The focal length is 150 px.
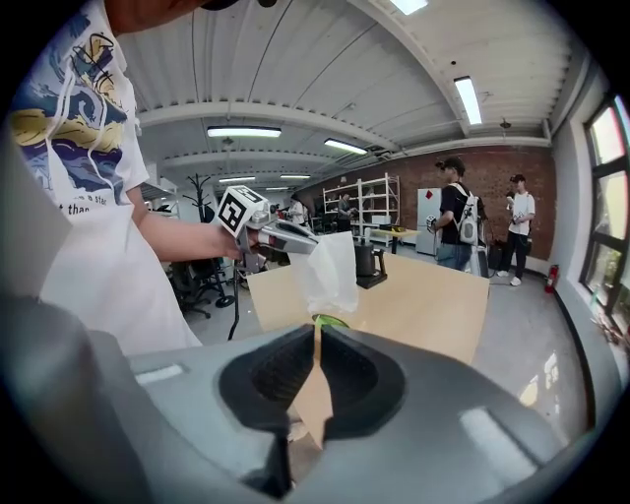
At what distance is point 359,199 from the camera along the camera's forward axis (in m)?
4.362

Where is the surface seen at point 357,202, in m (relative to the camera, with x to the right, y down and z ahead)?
(1.374, -1.644, 4.700)

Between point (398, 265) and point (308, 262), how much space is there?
2.668ft

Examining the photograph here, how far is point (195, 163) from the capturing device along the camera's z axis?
2.940 meters

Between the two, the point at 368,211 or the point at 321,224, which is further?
the point at 321,224

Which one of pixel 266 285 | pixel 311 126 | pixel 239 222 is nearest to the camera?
pixel 239 222

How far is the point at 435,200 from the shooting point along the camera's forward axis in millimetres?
2538

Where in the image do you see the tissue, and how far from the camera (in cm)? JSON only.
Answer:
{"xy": [330, 269], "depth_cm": 24.7}

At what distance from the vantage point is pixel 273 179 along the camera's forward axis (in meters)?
4.902

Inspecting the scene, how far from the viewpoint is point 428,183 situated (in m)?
2.913

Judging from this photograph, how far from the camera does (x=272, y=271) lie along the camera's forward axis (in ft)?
3.078

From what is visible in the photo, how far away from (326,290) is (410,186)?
428.7 cm

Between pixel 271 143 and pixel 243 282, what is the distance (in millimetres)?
3180

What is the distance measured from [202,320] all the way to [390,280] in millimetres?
2036

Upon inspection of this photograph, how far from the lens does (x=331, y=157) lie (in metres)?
4.295

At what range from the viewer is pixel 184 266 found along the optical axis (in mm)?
1373

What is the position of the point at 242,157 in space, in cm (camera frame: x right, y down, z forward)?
(-188.7, -240.9, 322.1)

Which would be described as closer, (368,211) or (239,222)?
(239,222)
